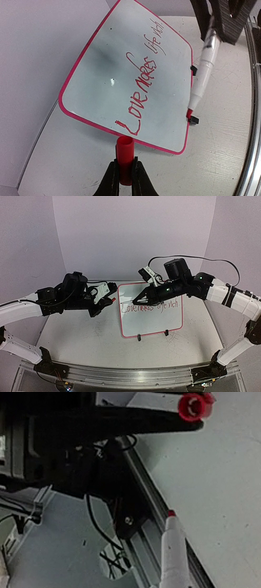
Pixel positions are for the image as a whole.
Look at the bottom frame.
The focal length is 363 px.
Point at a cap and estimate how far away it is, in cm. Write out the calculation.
Pixel: (193, 406)
Opposite edges: (177, 408), (211, 406)
Span in pixels = sqrt((211 - 177)^2 + (408 - 406)^2) = 34 px
Physical span ≈ 1.5 cm
Distance from the camera = focal length * physical span / span in pixels = 363 * 1.5 / 34 = 16.0 cm
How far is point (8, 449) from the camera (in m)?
0.16
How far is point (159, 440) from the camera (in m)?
0.61
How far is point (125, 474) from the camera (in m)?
0.61
